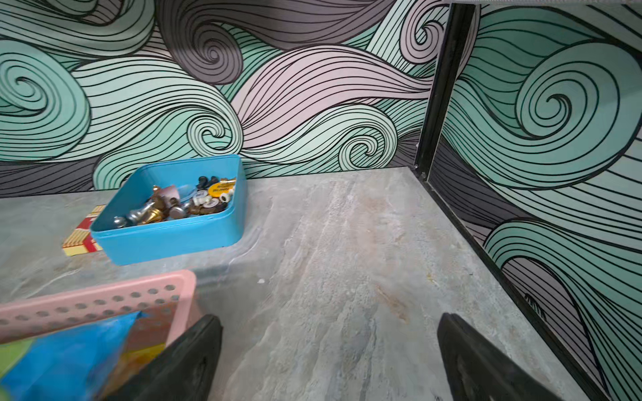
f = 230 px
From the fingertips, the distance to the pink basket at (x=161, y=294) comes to twenty-one centimetres.
